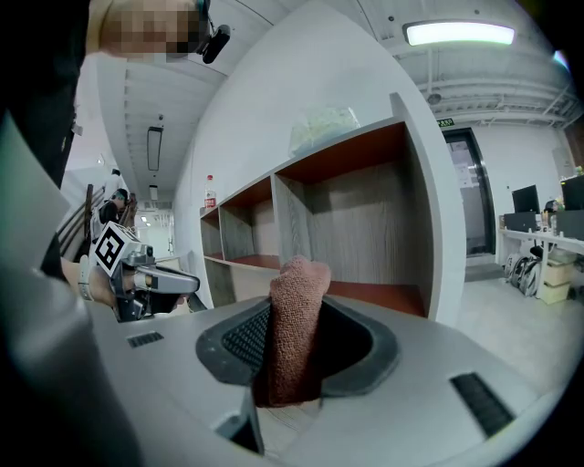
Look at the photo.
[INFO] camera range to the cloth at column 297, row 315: 0.09m
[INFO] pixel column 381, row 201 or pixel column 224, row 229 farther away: Pixel column 224, row 229
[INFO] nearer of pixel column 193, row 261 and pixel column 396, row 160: Pixel column 396, row 160
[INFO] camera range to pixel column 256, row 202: 0.51m
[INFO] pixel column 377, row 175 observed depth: 0.27m
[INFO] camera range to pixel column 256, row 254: 0.54m
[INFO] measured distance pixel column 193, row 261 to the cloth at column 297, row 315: 1.72m
